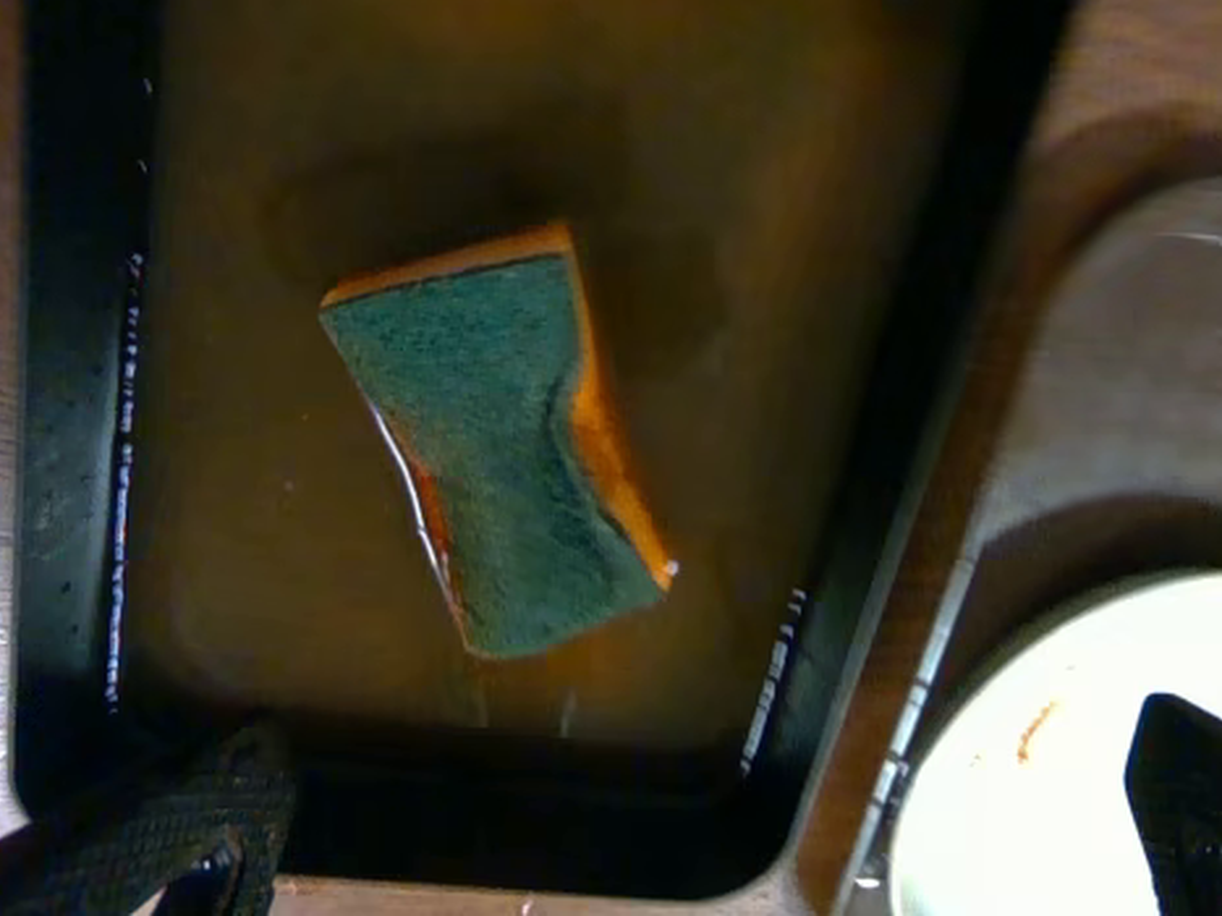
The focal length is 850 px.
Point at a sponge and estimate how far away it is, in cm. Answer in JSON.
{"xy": [461, 328], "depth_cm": 18.4}
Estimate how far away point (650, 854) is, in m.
0.251
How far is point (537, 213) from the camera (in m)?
0.205
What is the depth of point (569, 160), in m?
0.202
